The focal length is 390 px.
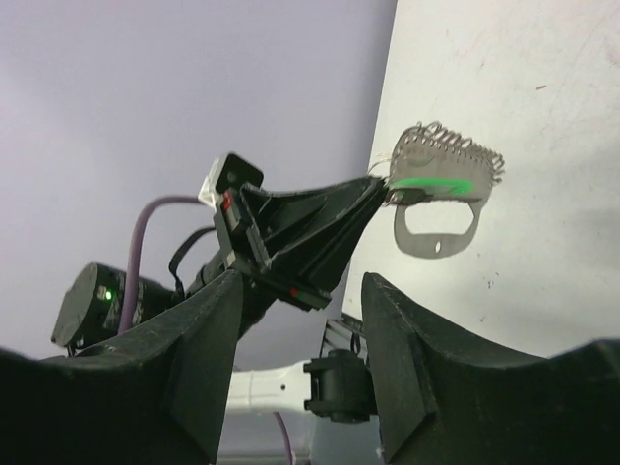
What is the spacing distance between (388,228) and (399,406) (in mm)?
621

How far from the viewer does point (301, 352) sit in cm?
82.2

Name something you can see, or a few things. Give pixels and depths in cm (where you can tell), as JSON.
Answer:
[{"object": "keyring", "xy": [421, 246]}, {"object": "green-headed key", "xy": [428, 183], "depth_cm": 21.6}]

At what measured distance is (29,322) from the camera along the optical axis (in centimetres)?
63.8

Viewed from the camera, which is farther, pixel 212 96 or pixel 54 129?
pixel 212 96

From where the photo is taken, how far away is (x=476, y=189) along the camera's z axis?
0.728 feet

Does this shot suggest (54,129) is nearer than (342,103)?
Yes

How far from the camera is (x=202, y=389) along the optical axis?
0.093m

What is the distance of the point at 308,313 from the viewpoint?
0.826m

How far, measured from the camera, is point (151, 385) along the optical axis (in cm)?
6.2

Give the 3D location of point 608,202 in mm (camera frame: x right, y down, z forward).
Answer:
(276, -28, 355)

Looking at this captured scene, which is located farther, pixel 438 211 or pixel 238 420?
pixel 238 420

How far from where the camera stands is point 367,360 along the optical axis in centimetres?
66.3

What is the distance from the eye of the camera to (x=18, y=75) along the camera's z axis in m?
0.619

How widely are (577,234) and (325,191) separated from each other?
282mm

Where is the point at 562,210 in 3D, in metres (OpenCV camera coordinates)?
(0.260, -0.022, 0.396)

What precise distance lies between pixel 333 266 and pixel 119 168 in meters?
0.574
